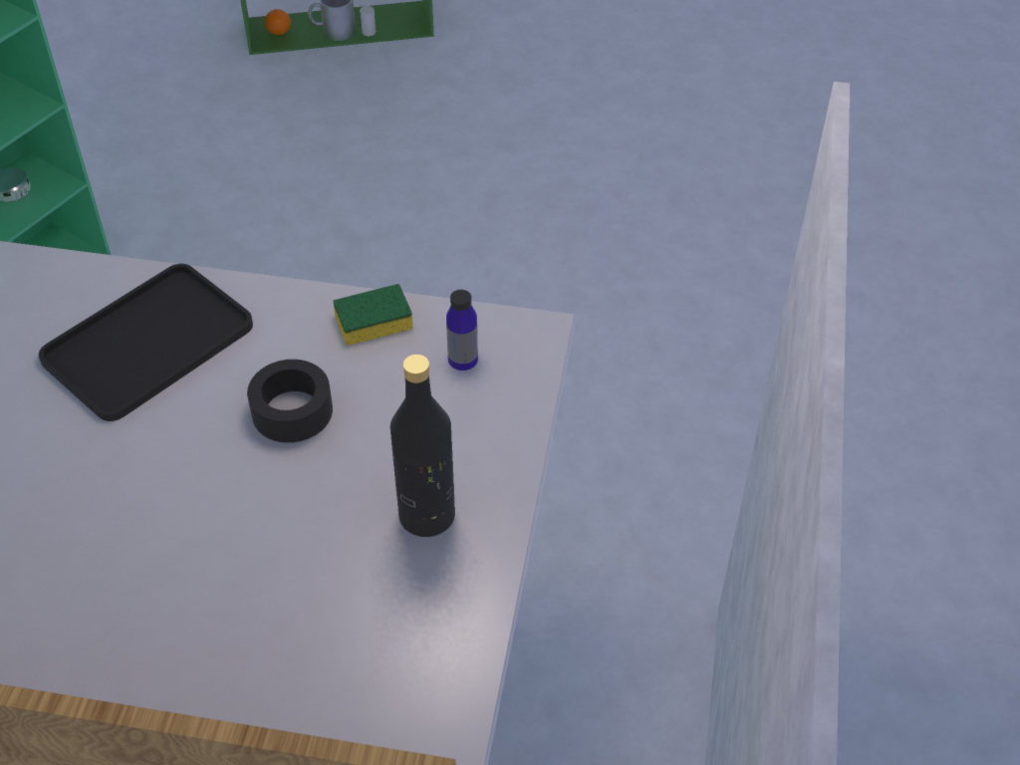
(1) From this vantage point, how far off is the sponge seen at (373, 314) (meters)?
Solution: 2.04m from the camera.
(2) Which sits in front relative to the camera, pixel (140, 302) or the bottle seen at (422, 455)?
Solution: The bottle seen at (422, 455), it seems.
(3) Need the farther of pixel (140, 333) and pixel (392, 435) from the camera.
Solution: The farther one is pixel (140, 333).
(4) How far does the camera sit from the tray seen at (144, 341) (meters)?
Solution: About 2.05m from the camera.
(5) What's the depth of pixel (352, 315) in this frame (meters)?
Solution: 2.04m from the camera.
